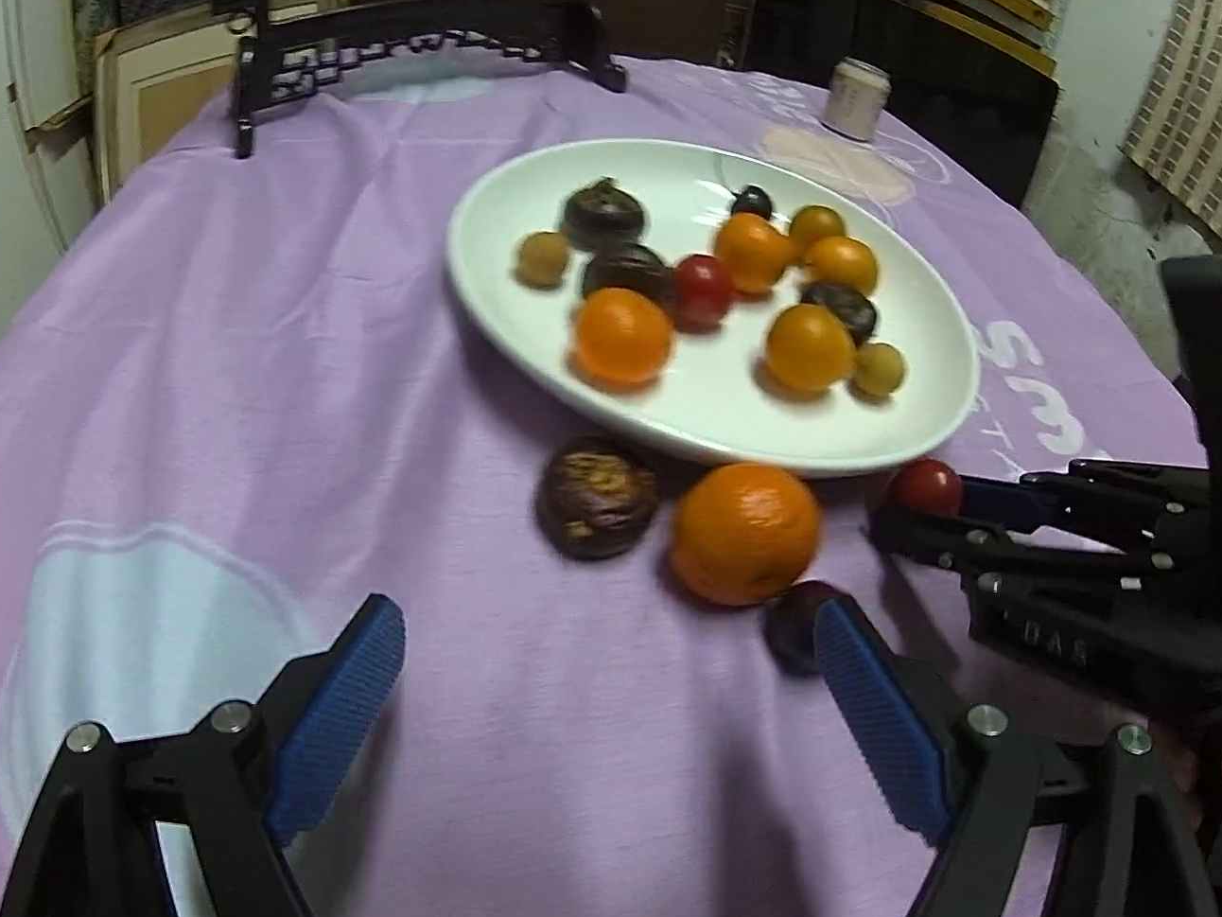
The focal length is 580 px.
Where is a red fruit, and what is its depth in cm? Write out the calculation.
Pixel: (704, 286)
Endpoints: (703, 254), (705, 330)
Apparent size = √((705 − 703)² + (330 − 254)²) = 76 px
True size ≈ 3.3 cm
Depth = focal length × true size / apparent size = 580 × 3.3 / 76 = 25.2 cm
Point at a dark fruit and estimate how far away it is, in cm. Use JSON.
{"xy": [846, 303], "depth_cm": 24.8}
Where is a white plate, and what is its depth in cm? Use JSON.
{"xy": [704, 410], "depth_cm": 22.2}
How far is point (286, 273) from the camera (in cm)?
25.4
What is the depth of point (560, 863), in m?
0.117
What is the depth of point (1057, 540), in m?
0.212
